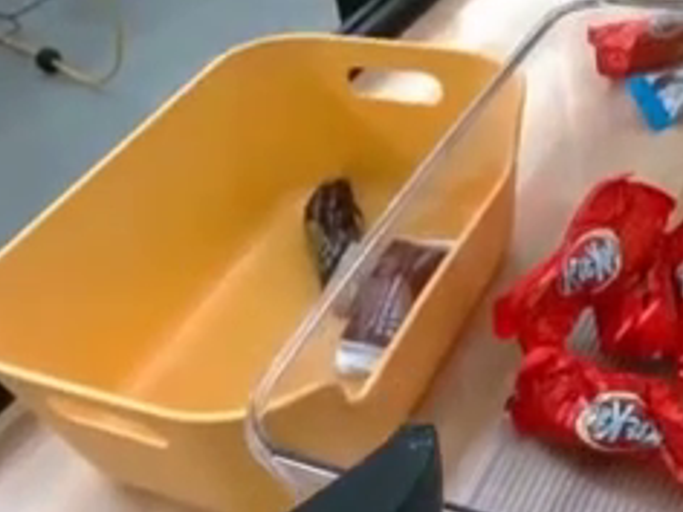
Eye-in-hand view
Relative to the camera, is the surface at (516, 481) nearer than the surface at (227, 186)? yes
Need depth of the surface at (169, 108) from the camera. about 40.4 centimeters
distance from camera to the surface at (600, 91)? about 49.0 centimeters
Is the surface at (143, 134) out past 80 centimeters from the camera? no
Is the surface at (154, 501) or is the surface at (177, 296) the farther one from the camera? the surface at (177, 296)
